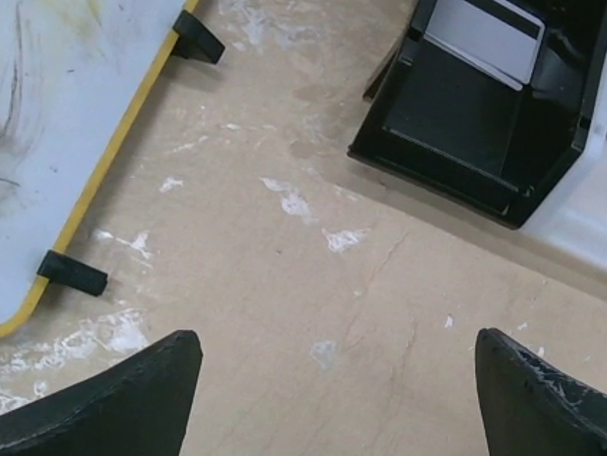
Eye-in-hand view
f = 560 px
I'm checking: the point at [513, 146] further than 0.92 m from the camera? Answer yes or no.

no

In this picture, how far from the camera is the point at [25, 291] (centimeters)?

28.0 cm.

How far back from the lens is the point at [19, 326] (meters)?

The depth is 0.307 m.

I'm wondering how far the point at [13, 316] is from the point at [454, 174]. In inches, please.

approx 9.6 in

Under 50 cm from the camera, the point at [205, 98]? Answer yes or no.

yes

